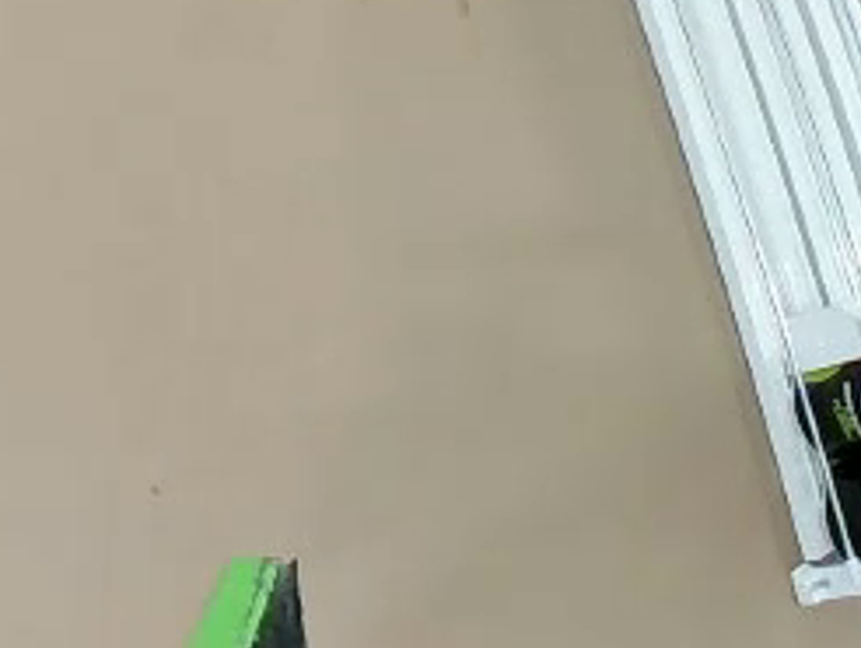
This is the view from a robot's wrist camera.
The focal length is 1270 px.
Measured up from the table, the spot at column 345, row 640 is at 0 mm.
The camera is 373 mm above the table.
